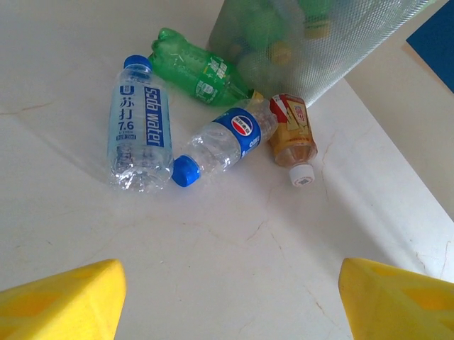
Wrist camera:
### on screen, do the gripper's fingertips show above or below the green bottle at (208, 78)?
The gripper's fingertips appear below the green bottle at (208, 78) in the picture.

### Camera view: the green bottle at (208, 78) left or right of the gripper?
Left, no doubt.

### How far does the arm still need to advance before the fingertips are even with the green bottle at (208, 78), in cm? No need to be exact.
Around 30 cm forward.

